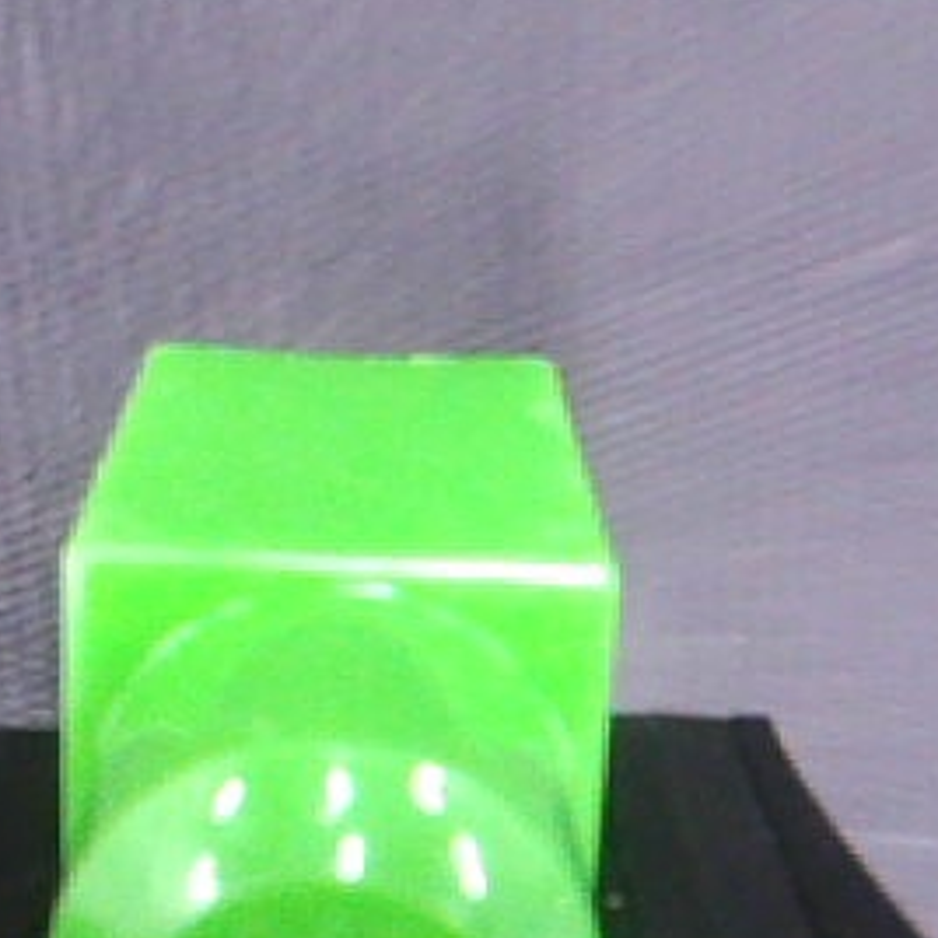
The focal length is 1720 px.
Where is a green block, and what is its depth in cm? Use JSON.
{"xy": [341, 572], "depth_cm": 9.1}
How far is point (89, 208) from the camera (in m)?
0.147
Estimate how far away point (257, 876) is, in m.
0.078
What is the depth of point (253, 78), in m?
0.142
